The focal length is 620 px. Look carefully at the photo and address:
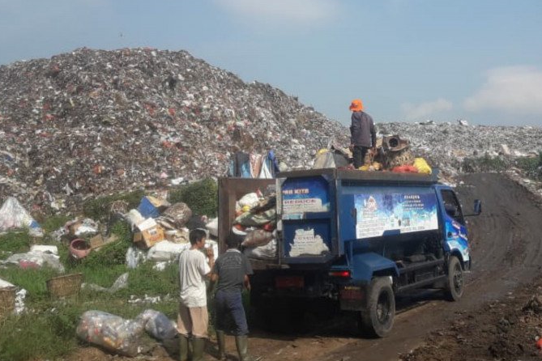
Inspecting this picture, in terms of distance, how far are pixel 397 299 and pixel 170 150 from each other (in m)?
9.96

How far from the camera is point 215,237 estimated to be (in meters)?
12.8

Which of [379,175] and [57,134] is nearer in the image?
[379,175]

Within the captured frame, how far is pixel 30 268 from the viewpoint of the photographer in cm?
1144

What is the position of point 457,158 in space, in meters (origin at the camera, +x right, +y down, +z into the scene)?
(9.11, -1.09, 30.81)

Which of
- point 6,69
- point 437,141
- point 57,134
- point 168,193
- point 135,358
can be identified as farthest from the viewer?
point 437,141

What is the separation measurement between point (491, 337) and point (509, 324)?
56 cm

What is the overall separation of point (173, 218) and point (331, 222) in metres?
6.48

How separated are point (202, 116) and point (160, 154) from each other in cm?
318

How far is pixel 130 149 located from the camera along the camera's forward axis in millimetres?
18486

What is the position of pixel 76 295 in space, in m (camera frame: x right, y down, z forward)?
(-2.94, 1.74, 9.39)

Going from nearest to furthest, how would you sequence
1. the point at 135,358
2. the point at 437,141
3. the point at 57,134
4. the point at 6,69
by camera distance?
the point at 135,358, the point at 57,134, the point at 6,69, the point at 437,141

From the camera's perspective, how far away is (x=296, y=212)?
7.79 metres

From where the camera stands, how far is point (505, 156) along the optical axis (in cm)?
3233

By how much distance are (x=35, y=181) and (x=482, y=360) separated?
14119mm

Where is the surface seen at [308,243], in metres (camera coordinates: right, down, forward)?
(0.46, 0.77, 7.72)

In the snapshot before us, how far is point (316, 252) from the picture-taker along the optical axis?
7650mm

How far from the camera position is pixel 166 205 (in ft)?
47.0

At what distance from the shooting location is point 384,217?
8518 millimetres

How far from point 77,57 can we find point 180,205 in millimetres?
12612

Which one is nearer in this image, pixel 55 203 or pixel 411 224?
pixel 411 224

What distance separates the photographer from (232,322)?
23.2 feet

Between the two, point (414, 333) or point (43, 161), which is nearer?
point (414, 333)
